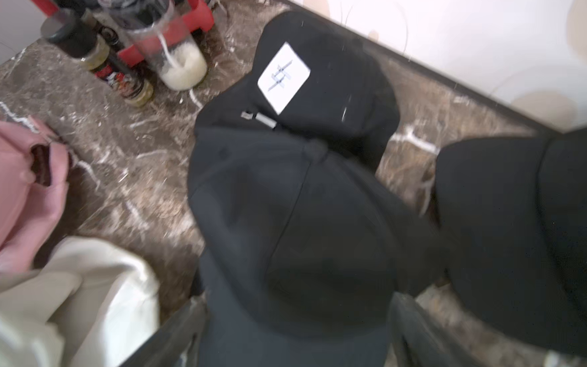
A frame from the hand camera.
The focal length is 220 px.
**Question:** Distance of pixel (560, 207) from the lens, in cm?
**Answer:** 16.3

**Question:** How much is the distance from pixel (556, 281) to pixel (560, 207), in cm?
**Answer:** 5.2

**Question:** Quick one: depth of pixel (502, 205), in cm?
**Answer:** 18.4

**Question:** what is distance of pixel (556, 281) to the camera
(in cm)
**Answer:** 16.2

**Question:** What's the camera's distance to pixel (136, 141), in cm?
**Answer:** 30.1

**Question:** Find which of pixel (104, 99) and pixel (303, 22) lies farther from the camera.
**Answer:** pixel (104, 99)

